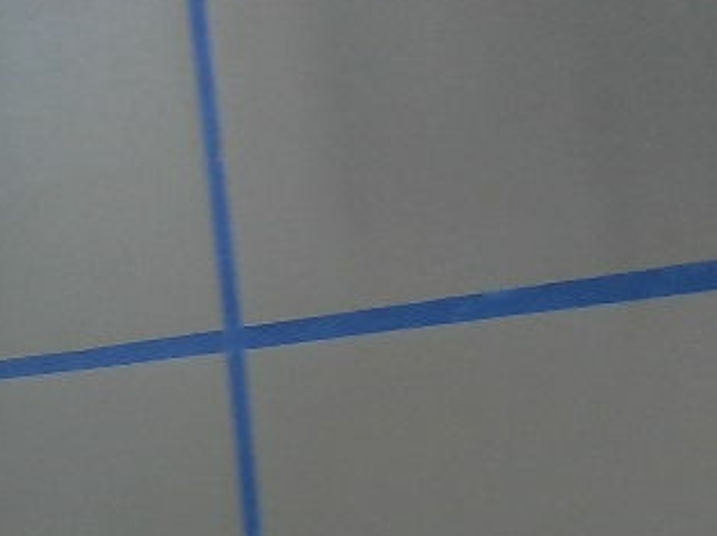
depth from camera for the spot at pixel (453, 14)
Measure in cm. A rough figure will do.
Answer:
Approximately 41 centimetres.
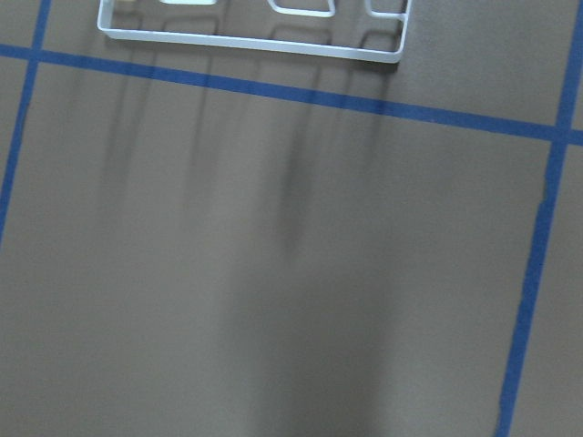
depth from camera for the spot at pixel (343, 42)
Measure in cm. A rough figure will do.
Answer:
Approximately 30 centimetres.
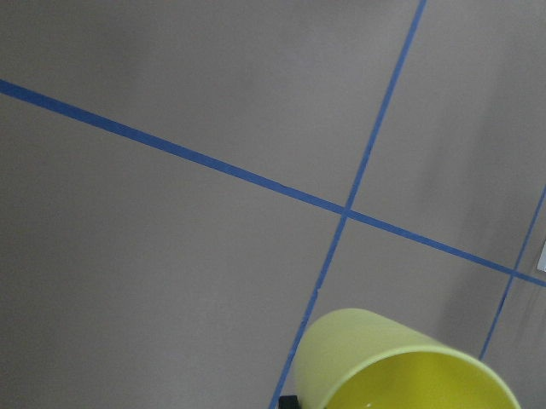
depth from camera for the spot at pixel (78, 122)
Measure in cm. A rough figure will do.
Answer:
Approximately 34 centimetres.
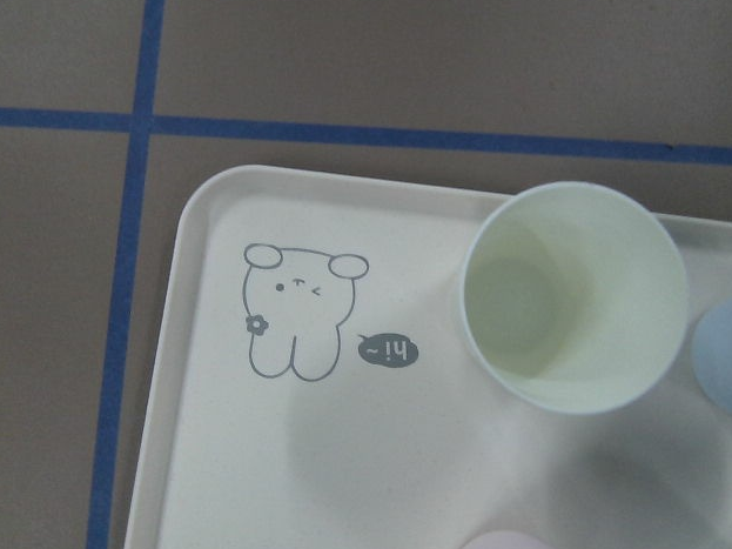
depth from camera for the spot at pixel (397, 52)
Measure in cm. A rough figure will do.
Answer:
Approximately 28 centimetres.
